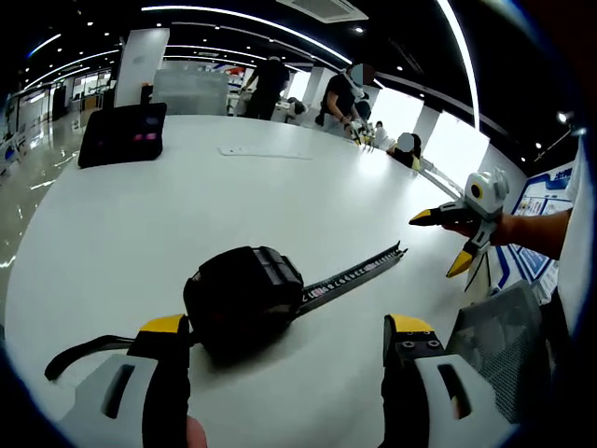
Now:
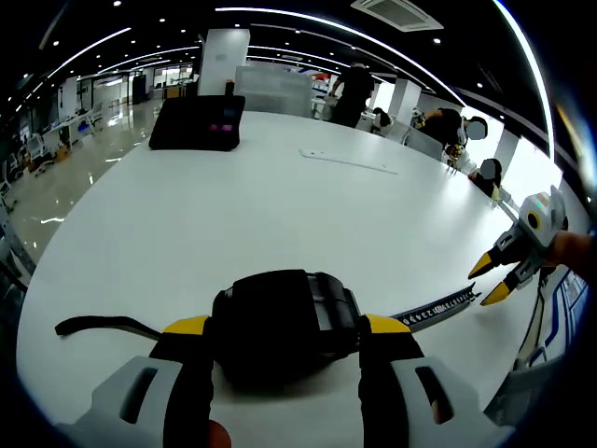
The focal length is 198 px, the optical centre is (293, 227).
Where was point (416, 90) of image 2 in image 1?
[332, 76]
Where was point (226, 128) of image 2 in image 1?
[150, 136]
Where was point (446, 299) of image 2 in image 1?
[374, 258]
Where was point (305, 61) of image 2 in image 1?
[221, 56]
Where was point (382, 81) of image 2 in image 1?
[298, 70]
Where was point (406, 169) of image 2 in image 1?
[322, 153]
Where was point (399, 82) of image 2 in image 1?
[315, 70]
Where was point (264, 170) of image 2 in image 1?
[190, 173]
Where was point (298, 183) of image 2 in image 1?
[223, 181]
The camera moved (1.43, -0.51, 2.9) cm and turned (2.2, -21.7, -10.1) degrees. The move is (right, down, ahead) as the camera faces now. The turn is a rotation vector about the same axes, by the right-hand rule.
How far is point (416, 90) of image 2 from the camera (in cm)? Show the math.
Match in image 1: (332, 76)
Lens distortion: too large to triangulate
Depth by eye ≈ 402.0 cm
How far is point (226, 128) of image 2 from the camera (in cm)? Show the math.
Match in image 1: (150, 136)
Lens distortion: too large to triangulate
Depth by eye ≈ 39.7 cm
